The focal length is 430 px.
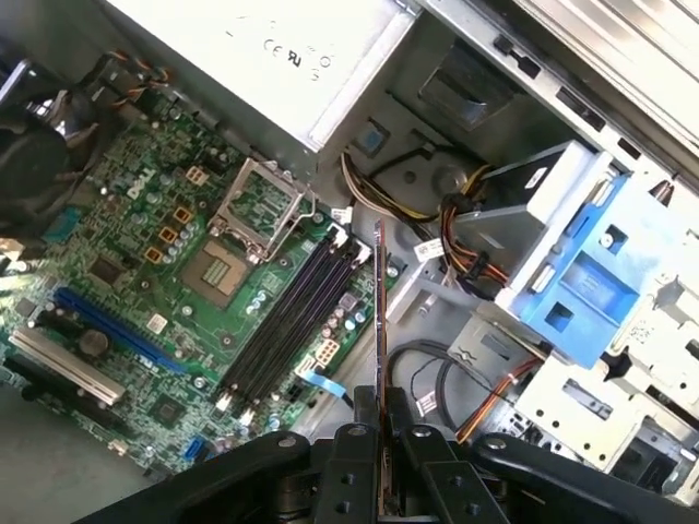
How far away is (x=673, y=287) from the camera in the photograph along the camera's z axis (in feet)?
0.68

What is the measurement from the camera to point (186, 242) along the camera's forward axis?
327mm

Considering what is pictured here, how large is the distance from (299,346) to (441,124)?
203mm

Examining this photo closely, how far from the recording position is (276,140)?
9.01 inches

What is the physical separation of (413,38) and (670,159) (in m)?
0.13

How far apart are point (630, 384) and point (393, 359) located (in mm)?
184

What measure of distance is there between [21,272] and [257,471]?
1.046ft

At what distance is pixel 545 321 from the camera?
0.20 metres

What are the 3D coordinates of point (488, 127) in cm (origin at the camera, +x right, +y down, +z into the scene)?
(8.6, -8.7, 26.6)

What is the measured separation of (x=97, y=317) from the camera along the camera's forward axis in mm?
317

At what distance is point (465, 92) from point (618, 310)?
124mm

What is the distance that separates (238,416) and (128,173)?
20.0 cm

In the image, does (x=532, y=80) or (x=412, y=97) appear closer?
(x=532, y=80)

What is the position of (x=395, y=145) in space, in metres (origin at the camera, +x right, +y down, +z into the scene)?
(0.036, -0.097, 0.346)

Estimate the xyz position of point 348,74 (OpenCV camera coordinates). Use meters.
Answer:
(-0.001, -0.086, 0.191)

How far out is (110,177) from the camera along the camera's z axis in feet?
1.05

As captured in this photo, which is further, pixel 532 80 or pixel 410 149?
pixel 410 149

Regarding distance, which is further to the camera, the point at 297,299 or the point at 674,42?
the point at 297,299

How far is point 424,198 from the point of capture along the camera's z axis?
350 mm

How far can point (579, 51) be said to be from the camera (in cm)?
18.2

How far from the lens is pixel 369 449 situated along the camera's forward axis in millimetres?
107

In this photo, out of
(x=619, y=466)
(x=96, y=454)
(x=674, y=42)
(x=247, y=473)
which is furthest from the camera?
(x=96, y=454)

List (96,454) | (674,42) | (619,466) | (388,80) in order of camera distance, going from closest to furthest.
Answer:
(674,42) < (619,466) < (388,80) < (96,454)
